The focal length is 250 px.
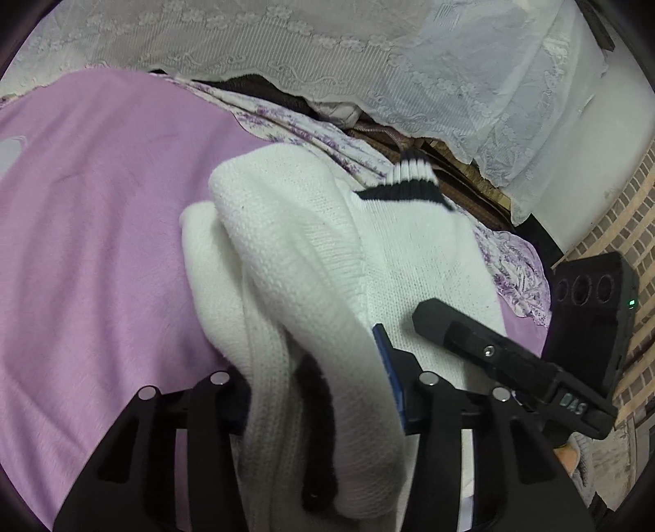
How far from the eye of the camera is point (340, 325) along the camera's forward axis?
76 millimetres

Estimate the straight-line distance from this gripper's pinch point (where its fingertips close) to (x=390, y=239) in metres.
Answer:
0.07

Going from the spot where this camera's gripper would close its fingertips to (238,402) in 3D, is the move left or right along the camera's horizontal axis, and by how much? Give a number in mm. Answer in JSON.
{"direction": "left", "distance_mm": 29}

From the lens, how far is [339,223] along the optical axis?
0.12 m

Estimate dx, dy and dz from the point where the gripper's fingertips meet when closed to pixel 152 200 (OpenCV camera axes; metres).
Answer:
(-0.133, -0.088, 0.027)

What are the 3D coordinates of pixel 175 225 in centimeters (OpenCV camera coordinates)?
(-10.7, -3.1, 15.6)

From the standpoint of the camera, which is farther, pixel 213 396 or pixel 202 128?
pixel 202 128

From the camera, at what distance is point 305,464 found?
70mm

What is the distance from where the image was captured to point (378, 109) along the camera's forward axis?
46.5cm

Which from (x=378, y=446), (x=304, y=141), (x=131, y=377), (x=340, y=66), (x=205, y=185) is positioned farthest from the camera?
(x=340, y=66)

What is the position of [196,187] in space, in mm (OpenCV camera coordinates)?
(-110, -70, 190)

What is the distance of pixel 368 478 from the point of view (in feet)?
0.18

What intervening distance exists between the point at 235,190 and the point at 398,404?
0.10m

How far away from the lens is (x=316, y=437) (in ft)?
0.24

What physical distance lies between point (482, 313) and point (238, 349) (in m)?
0.13

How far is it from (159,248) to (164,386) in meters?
0.09

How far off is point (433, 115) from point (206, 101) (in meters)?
0.47

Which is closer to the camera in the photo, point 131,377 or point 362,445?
point 362,445

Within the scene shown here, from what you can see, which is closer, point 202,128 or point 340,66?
point 202,128

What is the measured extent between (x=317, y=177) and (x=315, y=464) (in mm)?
133

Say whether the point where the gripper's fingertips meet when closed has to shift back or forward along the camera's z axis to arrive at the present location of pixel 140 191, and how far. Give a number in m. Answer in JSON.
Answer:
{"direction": "forward", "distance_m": 0.024}

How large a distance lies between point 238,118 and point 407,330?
371 millimetres

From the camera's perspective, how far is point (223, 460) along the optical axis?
0.147ft

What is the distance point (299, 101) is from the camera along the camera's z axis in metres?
0.46

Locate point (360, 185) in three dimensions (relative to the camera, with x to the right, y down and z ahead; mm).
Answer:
(52, -118, 343)

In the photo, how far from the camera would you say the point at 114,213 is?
0.13 meters

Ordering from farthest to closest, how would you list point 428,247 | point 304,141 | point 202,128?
point 304,141 → point 202,128 → point 428,247
